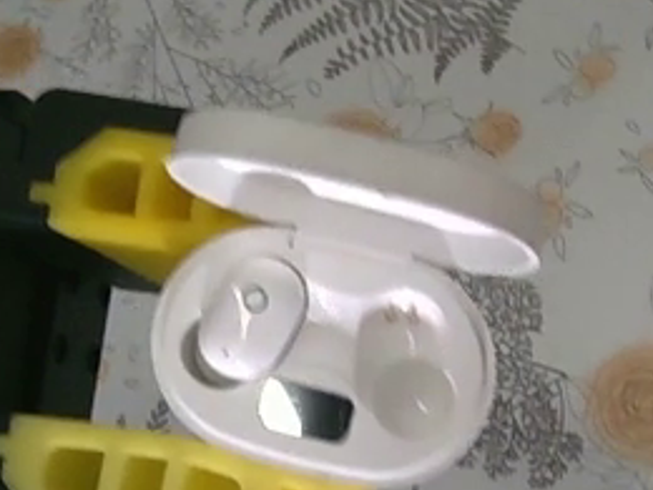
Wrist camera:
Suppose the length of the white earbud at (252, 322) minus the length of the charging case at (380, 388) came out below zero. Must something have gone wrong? no
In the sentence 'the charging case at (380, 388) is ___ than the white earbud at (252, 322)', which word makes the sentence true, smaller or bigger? bigger
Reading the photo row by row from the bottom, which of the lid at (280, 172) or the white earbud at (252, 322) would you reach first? the white earbud
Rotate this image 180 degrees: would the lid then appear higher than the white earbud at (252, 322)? no
